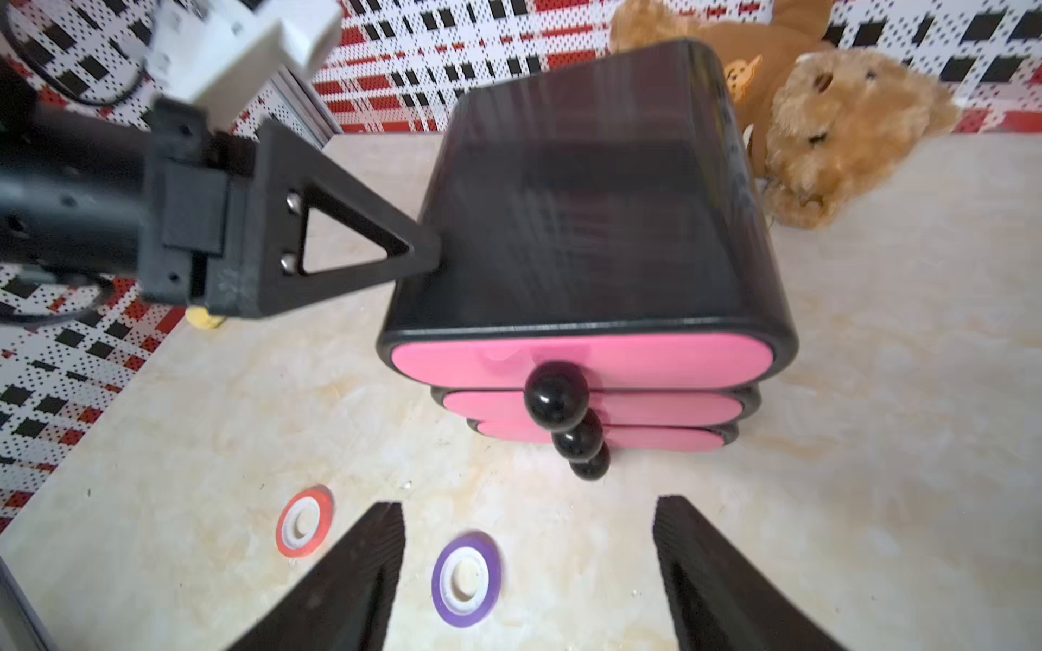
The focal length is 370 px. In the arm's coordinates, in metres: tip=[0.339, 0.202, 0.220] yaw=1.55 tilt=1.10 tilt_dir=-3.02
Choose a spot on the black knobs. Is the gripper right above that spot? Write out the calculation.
Black knobs: at (557, 395)
Where the gripper would land: (603, 573)
Gap right in the picture ~ 0.003 m
Gap up in the picture ~ 0.053 m
Picture right, in the arm's axes = (cos(yaw), sin(yaw)) = (cos(1.55), sin(1.55)) = (0.021, 1.000)
Picture up, in the arm's axes = (-sin(yaw), cos(yaw)) = (-1.000, 0.021)
Move = gap right * picture right + gap up * picture up = 0.003 * (0.021, 1.000) + 0.053 * (-1.000, 0.021) = (-0.053, 0.004) m
Goal = tip + move = (0.339, 0.202) + (-0.053, 0.004) = (0.286, 0.206) m
Length of the move = sqrt((-0.053)**2 + 0.004**2) = 0.053 m
Lined up (within 0.02 m)? 0.053 >= 0.02, so no
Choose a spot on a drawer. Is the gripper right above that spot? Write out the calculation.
Drawer: at (677, 359)
Where the gripper would land: (603, 573)
Gap right in the picture ~ 0.054 m
Gap up in the picture ~ 0.064 m
Picture right, in the arm's axes = (cos(yaw), sin(yaw)) = (cos(1.55), sin(1.55)) = (0.021, 1.000)
Picture up, in the arm's axes = (-sin(yaw), cos(yaw)) = (-1.000, 0.021)
Move = gap right * picture right + gap up * picture up = 0.054 * (0.021, 1.000) + 0.064 * (-1.000, 0.021) = (-0.063, 0.055) m
Goal = tip + move = (0.339, 0.202) + (-0.063, 0.055) = (0.276, 0.257) m
Length of the move = sqrt((-0.063)**2 + 0.055**2) = 0.084 m
Lined up (within 0.02 m)? 0.084 >= 0.02, so no
